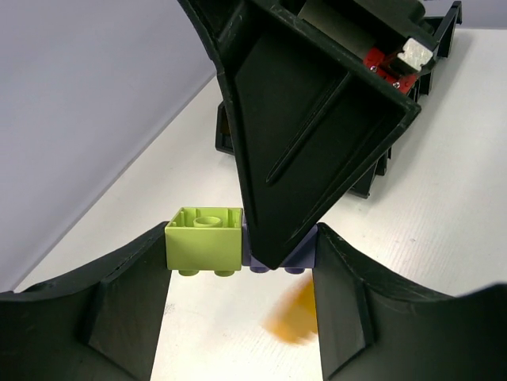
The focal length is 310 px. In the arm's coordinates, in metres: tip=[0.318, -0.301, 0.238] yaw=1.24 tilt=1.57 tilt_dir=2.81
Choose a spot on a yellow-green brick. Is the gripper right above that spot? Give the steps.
Yellow-green brick: pixel (203, 236)
Spot straight below the gripper: (238, 230)
Error right in the picture ≈ -0.008 m
Error up in the picture ≈ -0.013 m
Picture right, in the arm's axes = (cos(yaw), sin(yaw)) = (cos(1.24), sin(1.24)) = (0.325, 0.946)
Picture up, in the arm's axes = (-sin(yaw), cos(yaw)) = (-0.946, 0.325)
Move = error right · picture right + error up · picture up = -0.008 · (0.325, 0.946) + (-0.013) · (-0.946, 0.325) = (0.010, -0.012) m
Goal = tip + move = (0.318, -0.301) + (0.010, -0.012) = (0.328, -0.313) m
Distance to move = √(0.010² + (-0.012)²) = 0.016 m
Lined up (within 0.02 m)? 0.016 < 0.02, so yes
